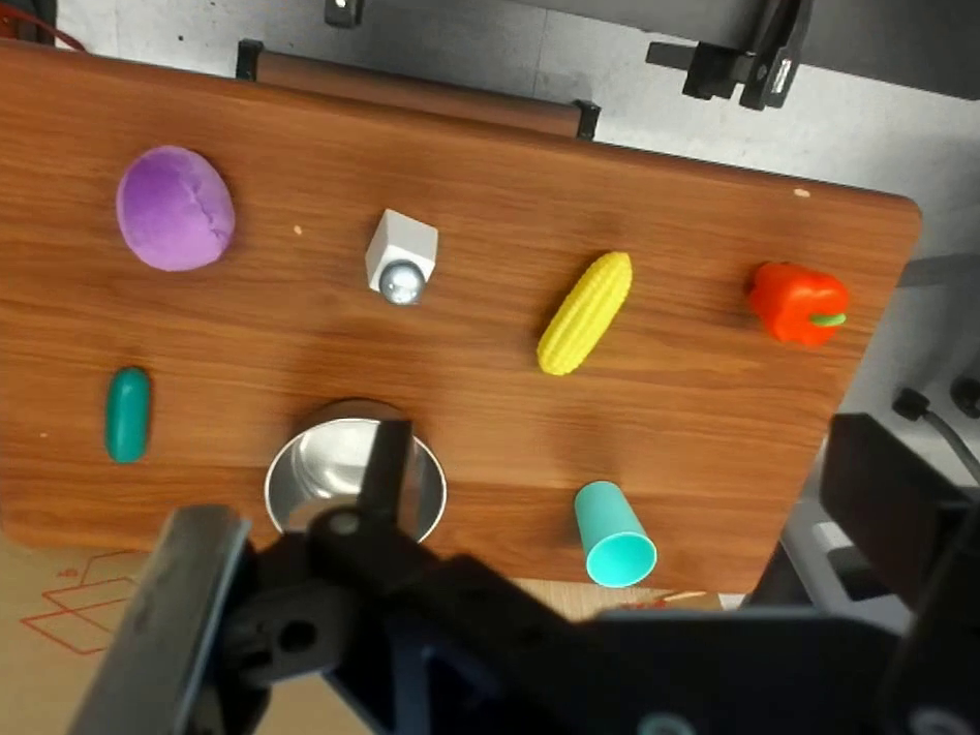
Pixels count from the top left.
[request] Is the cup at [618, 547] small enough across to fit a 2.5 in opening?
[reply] yep
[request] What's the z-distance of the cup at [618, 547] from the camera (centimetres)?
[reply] 55.5 cm
